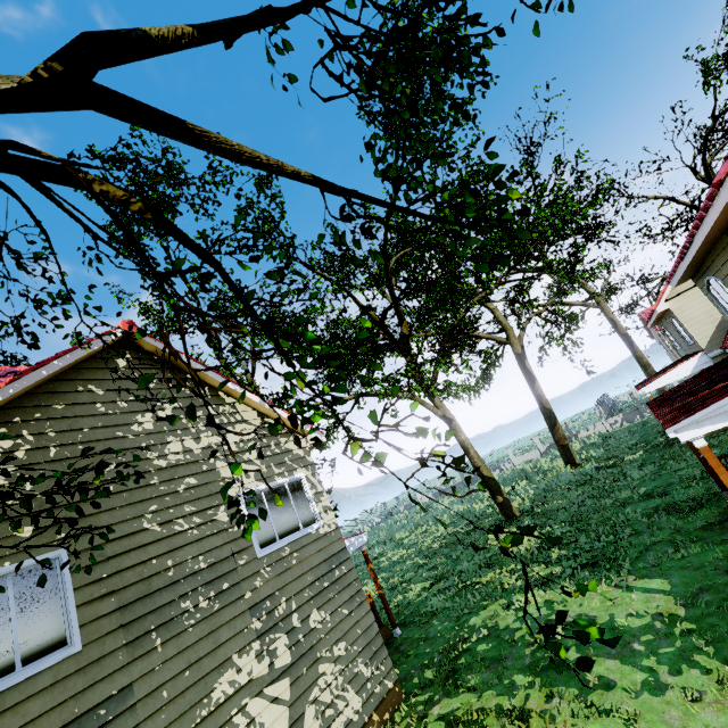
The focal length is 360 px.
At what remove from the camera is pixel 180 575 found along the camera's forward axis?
638cm

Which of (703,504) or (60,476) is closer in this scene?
(60,476)

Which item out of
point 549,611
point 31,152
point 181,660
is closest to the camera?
point 31,152

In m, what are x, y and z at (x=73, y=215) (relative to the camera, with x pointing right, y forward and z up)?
(-4.42, 5.54, 2.26)

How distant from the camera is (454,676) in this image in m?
8.18

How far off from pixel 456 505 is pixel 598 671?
81.6ft

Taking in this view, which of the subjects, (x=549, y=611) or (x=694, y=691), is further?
(x=549, y=611)

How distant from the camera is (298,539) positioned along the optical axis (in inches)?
332

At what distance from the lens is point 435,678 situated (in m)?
8.43

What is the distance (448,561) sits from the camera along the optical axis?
16844mm

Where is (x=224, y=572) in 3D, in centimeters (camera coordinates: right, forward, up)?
(-265, 691, -396)

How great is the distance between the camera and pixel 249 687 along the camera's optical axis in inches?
246

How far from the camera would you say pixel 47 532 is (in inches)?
214

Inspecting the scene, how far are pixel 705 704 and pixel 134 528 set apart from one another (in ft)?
29.1

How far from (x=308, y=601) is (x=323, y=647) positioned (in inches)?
35.3

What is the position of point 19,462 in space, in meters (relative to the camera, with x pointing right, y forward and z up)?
(-5.31, 5.61, -1.52)

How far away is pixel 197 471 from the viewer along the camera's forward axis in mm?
7547

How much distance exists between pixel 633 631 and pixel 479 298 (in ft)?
53.4

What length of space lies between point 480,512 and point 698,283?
18197mm

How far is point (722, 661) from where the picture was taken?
5.45 meters

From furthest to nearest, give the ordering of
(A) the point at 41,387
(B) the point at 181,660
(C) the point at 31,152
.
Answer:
(A) the point at 41,387 > (B) the point at 181,660 > (C) the point at 31,152

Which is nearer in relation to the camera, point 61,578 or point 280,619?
point 61,578

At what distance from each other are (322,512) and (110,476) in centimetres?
486
